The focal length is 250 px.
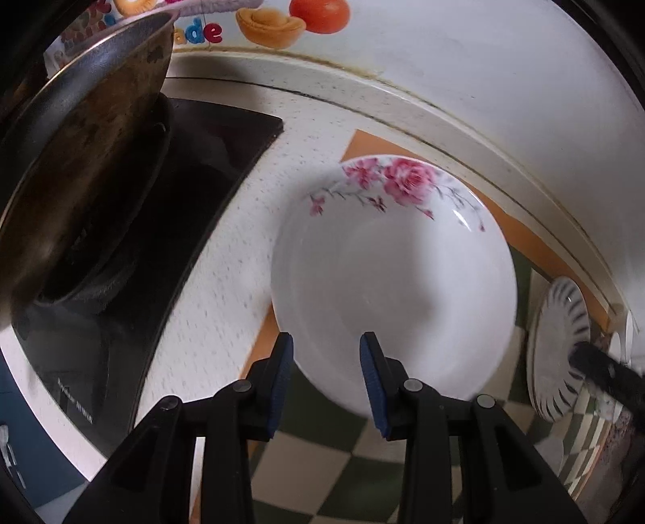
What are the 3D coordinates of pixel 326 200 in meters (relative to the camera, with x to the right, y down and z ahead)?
(0.001, -0.062, 0.205)

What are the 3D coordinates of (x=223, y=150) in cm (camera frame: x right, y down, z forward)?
(-11.4, -13.7, 23.5)

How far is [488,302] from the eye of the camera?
0.196m

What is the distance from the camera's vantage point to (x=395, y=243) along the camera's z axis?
0.226 metres

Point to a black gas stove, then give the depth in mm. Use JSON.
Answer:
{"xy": [133, 250], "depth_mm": 195}

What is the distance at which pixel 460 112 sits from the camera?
0.738ft

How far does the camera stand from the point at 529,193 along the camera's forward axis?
25.6 centimetres

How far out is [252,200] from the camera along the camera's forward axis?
0.229 meters

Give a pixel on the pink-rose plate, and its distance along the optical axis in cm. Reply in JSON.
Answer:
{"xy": [393, 277], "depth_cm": 21.9}

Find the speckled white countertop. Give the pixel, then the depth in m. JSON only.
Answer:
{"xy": [226, 290], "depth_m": 0.206}

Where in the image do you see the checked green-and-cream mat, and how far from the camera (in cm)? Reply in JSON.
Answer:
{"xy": [355, 475], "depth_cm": 17.9}

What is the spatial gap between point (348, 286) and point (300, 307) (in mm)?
51

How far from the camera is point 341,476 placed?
178 mm

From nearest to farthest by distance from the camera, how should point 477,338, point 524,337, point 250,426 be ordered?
point 250,426
point 477,338
point 524,337

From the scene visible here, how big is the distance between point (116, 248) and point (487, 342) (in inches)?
14.47

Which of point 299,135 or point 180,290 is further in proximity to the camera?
point 299,135

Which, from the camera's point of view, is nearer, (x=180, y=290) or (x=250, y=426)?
(x=250, y=426)

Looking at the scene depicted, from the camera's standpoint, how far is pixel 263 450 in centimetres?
17.6

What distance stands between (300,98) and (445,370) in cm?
35.9

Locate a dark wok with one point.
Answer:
[81,161]

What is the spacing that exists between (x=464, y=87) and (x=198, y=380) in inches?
16.13

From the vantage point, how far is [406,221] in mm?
229
